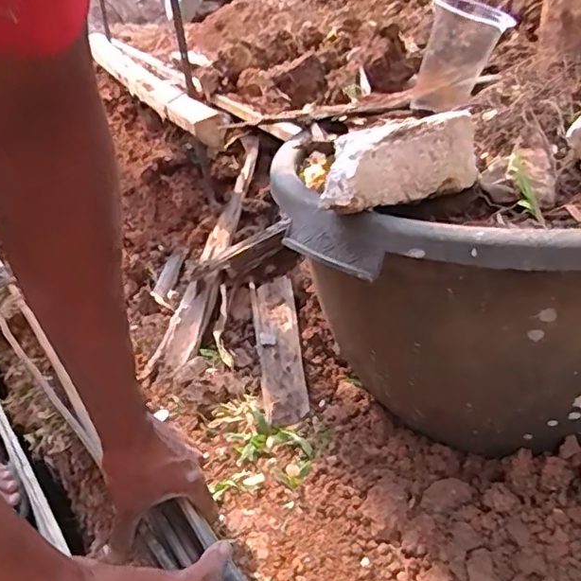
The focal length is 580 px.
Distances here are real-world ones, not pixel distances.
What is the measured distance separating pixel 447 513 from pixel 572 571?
0.11m

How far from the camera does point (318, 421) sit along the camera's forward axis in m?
0.65

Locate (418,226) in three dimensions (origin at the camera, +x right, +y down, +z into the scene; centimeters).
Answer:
(8.6, -4.1, 39.8)

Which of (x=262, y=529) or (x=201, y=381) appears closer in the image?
(x=262, y=529)

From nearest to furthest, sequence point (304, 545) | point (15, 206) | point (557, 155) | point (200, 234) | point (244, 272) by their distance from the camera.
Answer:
point (15, 206), point (557, 155), point (304, 545), point (244, 272), point (200, 234)

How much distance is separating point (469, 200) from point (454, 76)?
324 mm

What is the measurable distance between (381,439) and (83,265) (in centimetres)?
34.2

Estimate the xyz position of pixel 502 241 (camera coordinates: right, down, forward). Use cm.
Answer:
(13.2, -2.8, 36.7)

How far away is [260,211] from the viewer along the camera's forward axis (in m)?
0.90

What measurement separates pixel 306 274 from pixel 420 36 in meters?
0.50

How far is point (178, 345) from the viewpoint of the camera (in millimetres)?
814

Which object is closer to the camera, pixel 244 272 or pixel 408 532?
pixel 408 532

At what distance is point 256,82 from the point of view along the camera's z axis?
94.1cm

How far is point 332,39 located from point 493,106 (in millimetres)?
605

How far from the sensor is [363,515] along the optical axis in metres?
0.52

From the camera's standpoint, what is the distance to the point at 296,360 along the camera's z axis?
28.03 inches

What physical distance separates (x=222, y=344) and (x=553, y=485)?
1.539 feet

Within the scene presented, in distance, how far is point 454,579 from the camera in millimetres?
453

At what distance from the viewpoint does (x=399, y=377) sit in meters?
0.50

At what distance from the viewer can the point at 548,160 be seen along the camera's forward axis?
0.45 metres

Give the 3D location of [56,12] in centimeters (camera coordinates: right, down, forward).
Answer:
(-10.7, -12.4, 27.4)

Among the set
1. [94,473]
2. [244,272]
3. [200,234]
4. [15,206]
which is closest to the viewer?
[15,206]

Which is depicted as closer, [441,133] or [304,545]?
[441,133]
